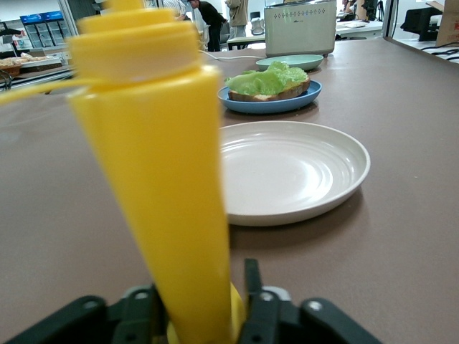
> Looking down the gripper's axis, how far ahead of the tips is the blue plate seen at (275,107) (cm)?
30.4cm.
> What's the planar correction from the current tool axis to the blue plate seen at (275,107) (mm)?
Right: 85mm; up: 133mm.
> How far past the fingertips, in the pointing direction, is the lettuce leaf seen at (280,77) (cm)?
35.4cm.
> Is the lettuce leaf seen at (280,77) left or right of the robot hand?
Right.
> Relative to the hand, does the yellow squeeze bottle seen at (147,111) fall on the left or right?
Left.
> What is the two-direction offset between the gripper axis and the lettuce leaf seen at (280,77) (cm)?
Right: 10.1cm; up: 19.2cm.
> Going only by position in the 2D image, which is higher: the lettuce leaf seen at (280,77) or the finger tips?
The lettuce leaf seen at (280,77).
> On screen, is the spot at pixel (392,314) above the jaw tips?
No.
